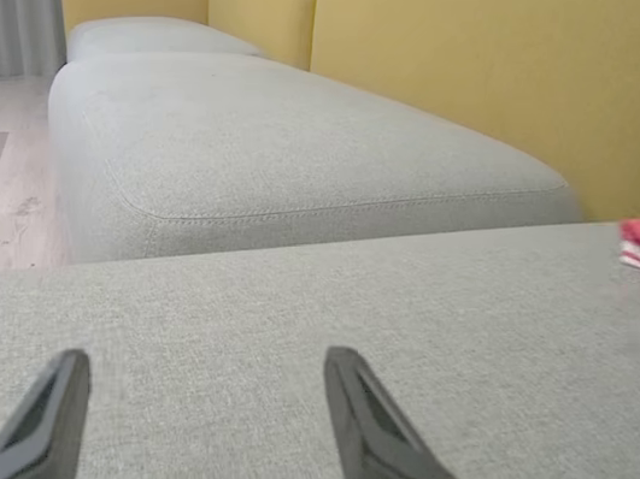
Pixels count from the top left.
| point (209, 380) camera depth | 0.231 m |
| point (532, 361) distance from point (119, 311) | 0.190 m |
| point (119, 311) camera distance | 0.280 m |
